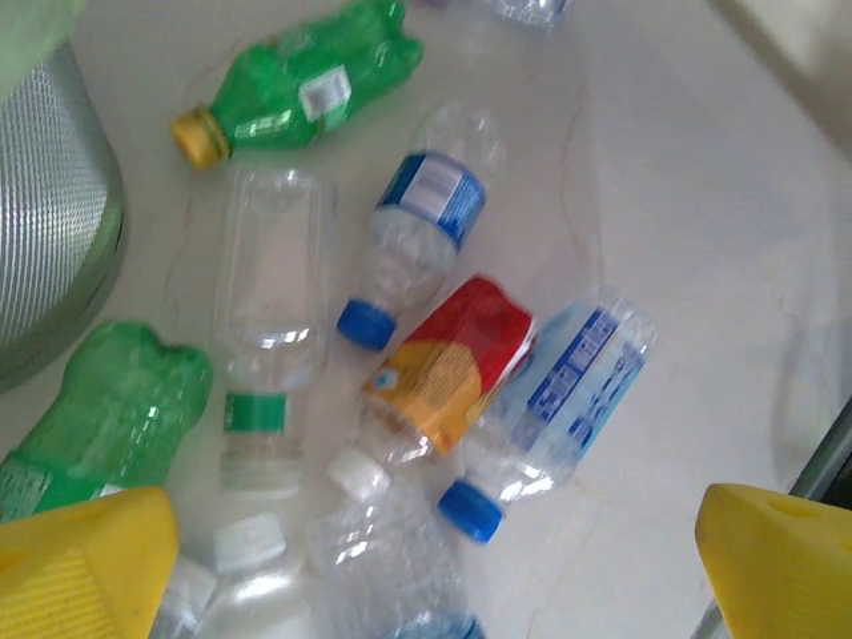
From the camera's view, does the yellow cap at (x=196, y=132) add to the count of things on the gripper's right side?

no

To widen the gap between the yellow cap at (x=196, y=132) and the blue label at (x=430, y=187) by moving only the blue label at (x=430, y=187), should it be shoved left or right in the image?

right

